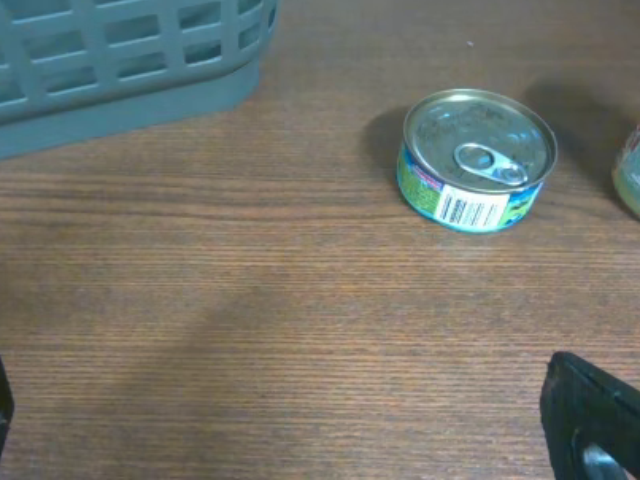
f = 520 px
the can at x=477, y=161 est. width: 0.072 metres
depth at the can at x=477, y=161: 0.253 metres
